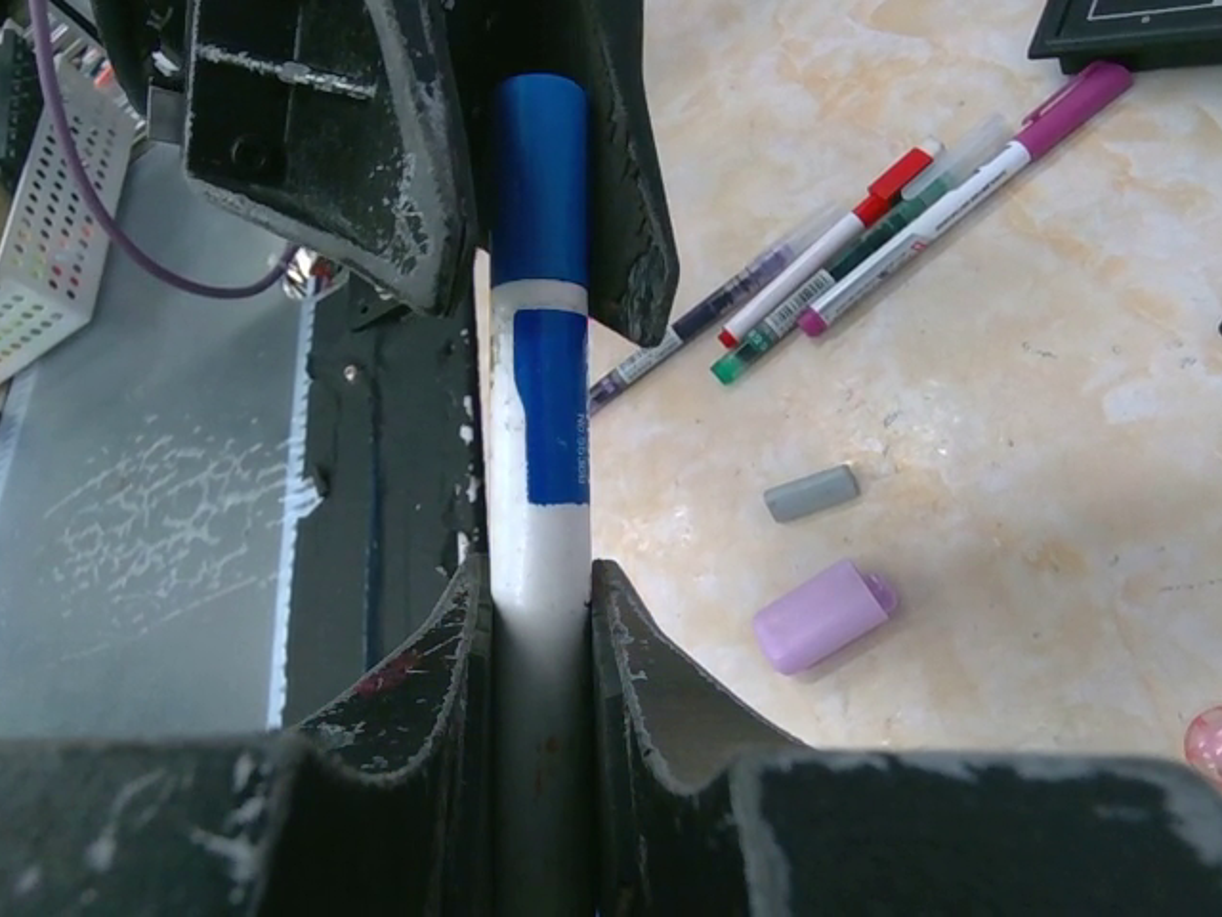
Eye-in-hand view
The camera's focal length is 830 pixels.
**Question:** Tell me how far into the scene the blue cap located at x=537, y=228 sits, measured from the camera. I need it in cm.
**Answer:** The camera is 11.7 cm from the blue cap located at x=537, y=228.

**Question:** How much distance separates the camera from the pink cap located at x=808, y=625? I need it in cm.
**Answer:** 26.3 cm or so.

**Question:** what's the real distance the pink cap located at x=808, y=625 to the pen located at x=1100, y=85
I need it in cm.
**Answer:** The distance is about 21.9 cm.

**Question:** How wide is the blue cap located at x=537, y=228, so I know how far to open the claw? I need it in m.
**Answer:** Looks like 0.013 m.

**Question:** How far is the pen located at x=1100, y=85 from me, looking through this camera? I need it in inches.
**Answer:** The depth is 11.4 in.

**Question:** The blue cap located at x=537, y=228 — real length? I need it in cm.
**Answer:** 3.0 cm or so.

